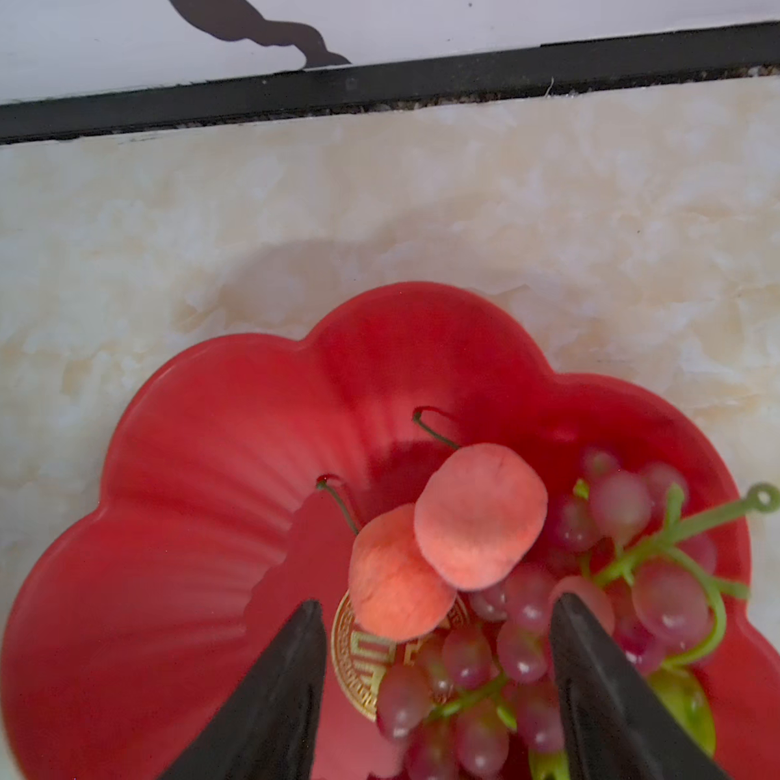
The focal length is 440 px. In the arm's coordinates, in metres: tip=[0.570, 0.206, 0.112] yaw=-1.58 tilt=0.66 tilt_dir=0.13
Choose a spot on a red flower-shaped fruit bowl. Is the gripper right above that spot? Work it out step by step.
Red flower-shaped fruit bowl: pixel (157, 597)
Where the gripper would land: (448, 568)
Gap right in the picture ≈ -0.117 m
Gap up in the picture ≈ -0.018 m
Picture right, in the arm's axes = (cos(yaw), sin(yaw)) = (cos(-1.58), sin(-1.58)) = (-0.009, -1.000)
Picture up, in the arm's axes = (-sin(yaw), cos(yaw)) = (1.000, -0.009)
Move = gap right · picture right + gap up · picture up = -0.117 · (-0.009, -1.000) + (-0.018) · (1.000, -0.009) = (-0.017, 0.117) m
Target = tip + move = (0.570, 0.206) + (-0.017, 0.117) = (0.553, 0.323) m
Length of the move = √((-0.017)² + 0.117²) = 0.118 m
Lined up (within 0.02 m)? 0.118 ≥ 0.02, so no
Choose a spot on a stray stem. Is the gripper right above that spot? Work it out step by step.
Stray stem: pixel (322, 483)
Where the gripper would land: (448, 568)
Gap right in the picture ≈ -0.057 m
Gap up in the picture ≈ 0.022 m
Picture right, in the arm's axes = (cos(yaw), sin(yaw)) = (cos(-1.58), sin(-1.58)) = (-0.009, -1.000)
Picture up, in the arm's axes = (-sin(yaw), cos(yaw)) = (1.000, -0.009)
Move = gap right · picture right + gap up · picture up = -0.057 · (-0.009, -1.000) + 0.022 · (1.000, -0.009) = (0.023, 0.057) m
Target = tip + move = (0.570, 0.206) + (0.023, 0.057) = (0.593, 0.263) m
Length of the move = √(0.023² + 0.057²) = 0.061 m
Lined up (within 0.02 m)? 0.061 ≥ 0.02, so no
